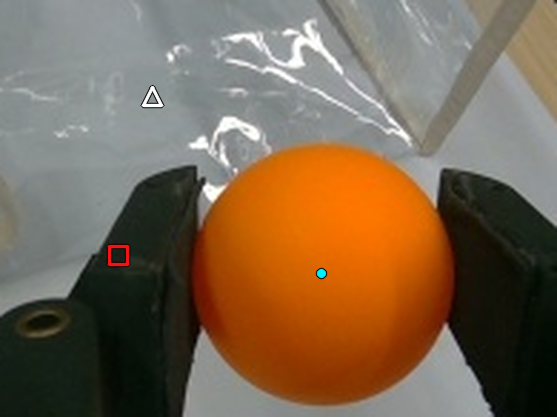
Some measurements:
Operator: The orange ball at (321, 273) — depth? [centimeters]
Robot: 8.3 cm
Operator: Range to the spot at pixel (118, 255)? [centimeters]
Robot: 7.6 cm
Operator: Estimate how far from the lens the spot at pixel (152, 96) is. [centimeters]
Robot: 30.6 cm
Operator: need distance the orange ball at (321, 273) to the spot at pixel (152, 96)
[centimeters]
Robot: 24.2 cm
